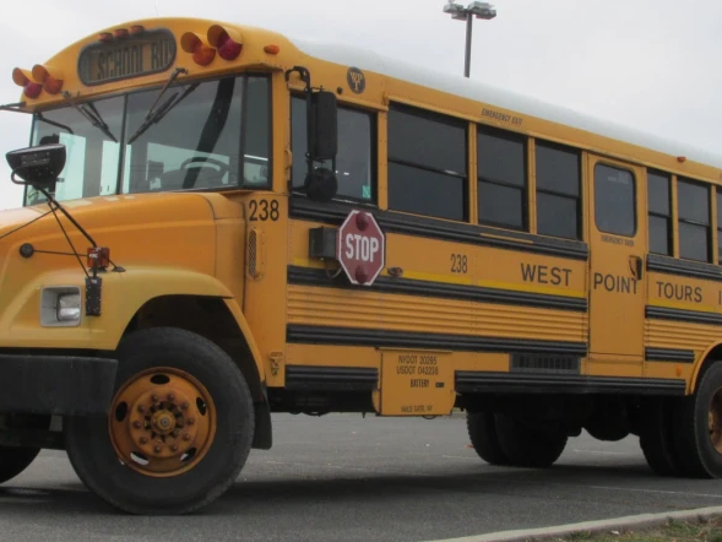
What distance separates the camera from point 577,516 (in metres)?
8.21

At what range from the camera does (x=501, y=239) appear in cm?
982

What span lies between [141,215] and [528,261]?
365cm

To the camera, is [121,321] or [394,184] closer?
[121,321]

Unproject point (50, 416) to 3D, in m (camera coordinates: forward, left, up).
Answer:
(7.29, 1.73, -0.81)

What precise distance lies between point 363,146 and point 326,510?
2.42 m

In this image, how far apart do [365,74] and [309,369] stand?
6.78 ft

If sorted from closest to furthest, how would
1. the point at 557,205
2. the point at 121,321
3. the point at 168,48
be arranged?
the point at 121,321
the point at 168,48
the point at 557,205

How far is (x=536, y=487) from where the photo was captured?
34.5 ft

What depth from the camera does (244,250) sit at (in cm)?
795

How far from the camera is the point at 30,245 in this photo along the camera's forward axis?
7.10 m

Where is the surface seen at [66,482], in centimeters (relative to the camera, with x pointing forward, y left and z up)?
(953, 215, -155)

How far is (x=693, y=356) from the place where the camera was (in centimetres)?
1199

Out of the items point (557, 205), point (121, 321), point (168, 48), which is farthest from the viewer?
point (557, 205)

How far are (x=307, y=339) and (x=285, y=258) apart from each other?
0.54 m

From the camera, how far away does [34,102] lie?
9.10 m

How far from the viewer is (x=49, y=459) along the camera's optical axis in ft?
39.1

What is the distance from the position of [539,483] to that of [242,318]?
419 cm

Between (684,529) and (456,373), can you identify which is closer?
(684,529)

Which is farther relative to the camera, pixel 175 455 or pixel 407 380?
pixel 407 380

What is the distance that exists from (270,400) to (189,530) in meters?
1.89

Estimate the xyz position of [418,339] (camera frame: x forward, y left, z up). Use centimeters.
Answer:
(903, -39, -47)

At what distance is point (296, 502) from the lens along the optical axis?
28.1 feet
